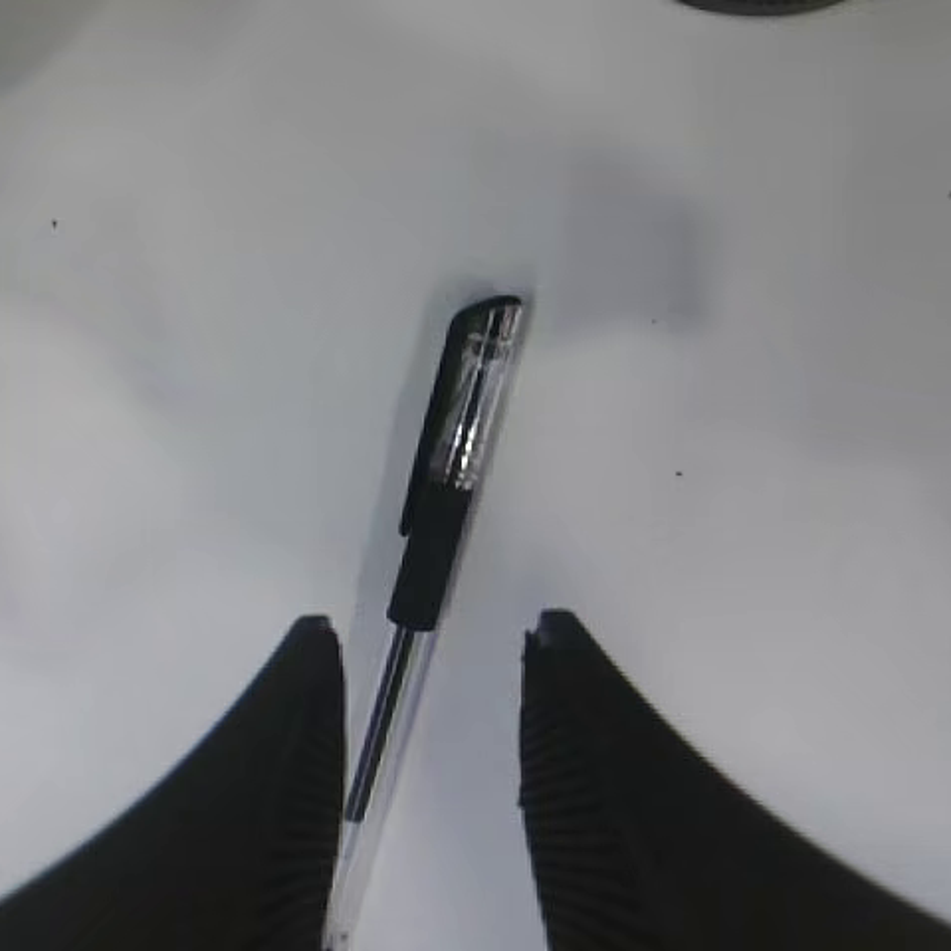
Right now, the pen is 8.1 centimeters from the gripper tips.
